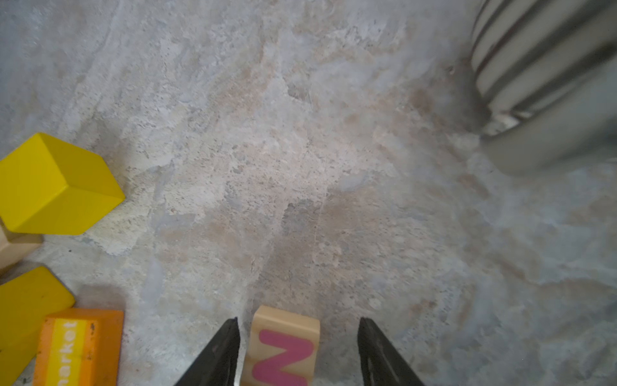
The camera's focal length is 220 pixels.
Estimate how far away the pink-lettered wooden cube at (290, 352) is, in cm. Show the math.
Actual size ≈ 2.8 cm
Edge pixels: (248, 344), (316, 358)
Size in the image = sqrt((316 - 248)^2 + (358 - 344)^2) = 69 px
Distance = focal length * actual size / size in the image = 220 * 2.8 / 69 = 8.9 cm
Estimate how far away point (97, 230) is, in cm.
11.9
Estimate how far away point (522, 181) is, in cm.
10.9
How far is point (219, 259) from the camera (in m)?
0.113
